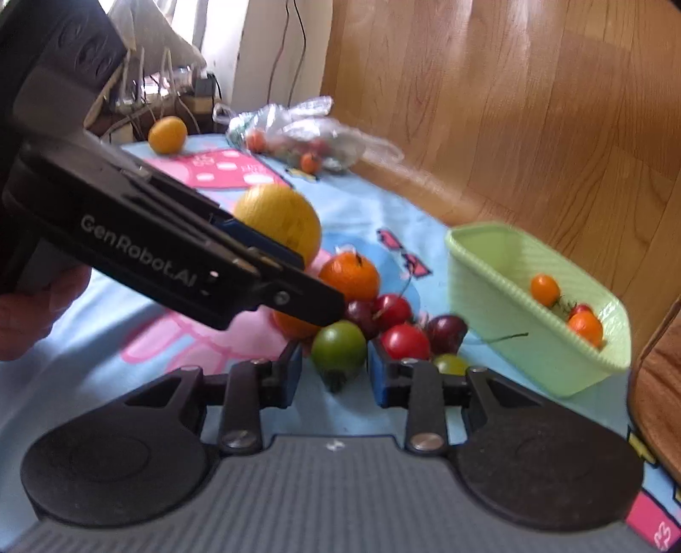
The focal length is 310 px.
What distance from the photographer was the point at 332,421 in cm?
14.1

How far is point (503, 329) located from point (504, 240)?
0.153 metres

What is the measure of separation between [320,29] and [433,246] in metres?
0.602

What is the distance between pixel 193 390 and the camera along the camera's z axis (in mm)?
75

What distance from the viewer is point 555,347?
159 mm

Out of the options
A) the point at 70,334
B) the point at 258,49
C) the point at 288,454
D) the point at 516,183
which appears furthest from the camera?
the point at 258,49

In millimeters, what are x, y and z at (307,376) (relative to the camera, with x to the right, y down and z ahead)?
(-13, 54, 160)

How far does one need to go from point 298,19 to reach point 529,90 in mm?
601

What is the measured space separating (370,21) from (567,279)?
0.546m

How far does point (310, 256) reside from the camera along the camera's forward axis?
0.727 ft

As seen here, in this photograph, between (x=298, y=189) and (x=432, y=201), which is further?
(x=432, y=201)

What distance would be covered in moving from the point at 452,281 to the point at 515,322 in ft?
0.196

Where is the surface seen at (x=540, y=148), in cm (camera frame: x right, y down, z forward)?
(25.6, -15.3, 30.6)

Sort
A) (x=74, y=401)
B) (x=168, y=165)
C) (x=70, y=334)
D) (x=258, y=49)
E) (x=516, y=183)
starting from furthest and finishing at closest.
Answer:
(x=258, y=49) → (x=168, y=165) → (x=516, y=183) → (x=70, y=334) → (x=74, y=401)

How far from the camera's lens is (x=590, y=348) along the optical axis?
138 millimetres

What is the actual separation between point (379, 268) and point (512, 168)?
251 millimetres

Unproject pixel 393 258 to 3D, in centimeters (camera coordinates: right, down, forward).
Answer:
(5.6, -1.3, 28.6)

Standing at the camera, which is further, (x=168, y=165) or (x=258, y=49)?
(x=258, y=49)

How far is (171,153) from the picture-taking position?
0.438 meters

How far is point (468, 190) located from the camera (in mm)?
418

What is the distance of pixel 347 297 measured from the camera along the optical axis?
193mm

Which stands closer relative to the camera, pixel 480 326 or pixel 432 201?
pixel 480 326

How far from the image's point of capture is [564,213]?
308mm
